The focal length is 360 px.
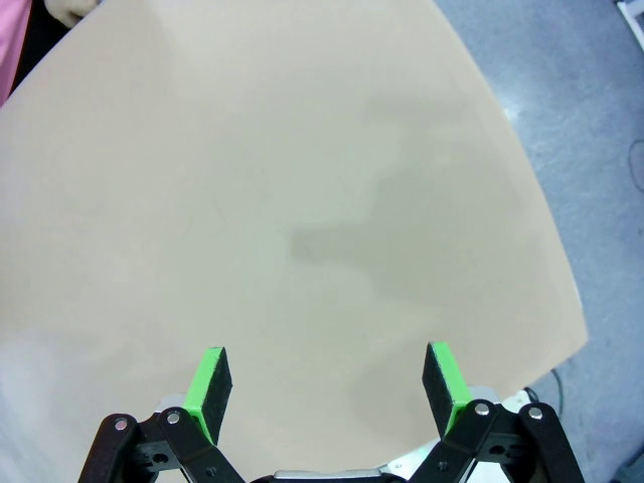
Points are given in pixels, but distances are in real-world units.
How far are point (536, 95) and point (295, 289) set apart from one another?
1286 millimetres

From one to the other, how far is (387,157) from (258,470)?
0.359 m

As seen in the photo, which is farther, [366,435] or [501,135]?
[366,435]

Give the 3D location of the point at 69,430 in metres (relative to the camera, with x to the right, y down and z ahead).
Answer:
(-0.342, 0.246, 0.367)

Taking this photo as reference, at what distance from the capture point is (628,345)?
123.8cm

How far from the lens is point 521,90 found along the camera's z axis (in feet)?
3.645

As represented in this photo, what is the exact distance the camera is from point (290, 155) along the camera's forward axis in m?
0.303

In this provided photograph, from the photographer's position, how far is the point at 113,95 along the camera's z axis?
29.7 centimetres

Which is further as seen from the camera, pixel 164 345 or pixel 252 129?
pixel 164 345

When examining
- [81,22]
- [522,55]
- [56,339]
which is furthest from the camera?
[522,55]

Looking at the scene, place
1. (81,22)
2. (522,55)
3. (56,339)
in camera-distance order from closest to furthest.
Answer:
(81,22)
(56,339)
(522,55)

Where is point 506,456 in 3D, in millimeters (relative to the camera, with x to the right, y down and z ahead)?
(50, 56, 79)

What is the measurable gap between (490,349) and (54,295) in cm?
47.1

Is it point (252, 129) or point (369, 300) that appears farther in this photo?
point (369, 300)

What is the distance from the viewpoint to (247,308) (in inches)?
12.89

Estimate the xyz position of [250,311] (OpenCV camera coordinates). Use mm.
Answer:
(-66, 57, 328)

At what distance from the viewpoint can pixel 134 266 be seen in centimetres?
32.5

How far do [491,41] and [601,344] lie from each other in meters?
1.337

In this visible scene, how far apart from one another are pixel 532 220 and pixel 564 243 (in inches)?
45.28

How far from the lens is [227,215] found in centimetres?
31.4

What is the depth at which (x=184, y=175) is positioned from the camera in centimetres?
30.9

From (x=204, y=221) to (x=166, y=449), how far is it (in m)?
0.255

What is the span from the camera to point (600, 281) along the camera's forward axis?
47.32 inches
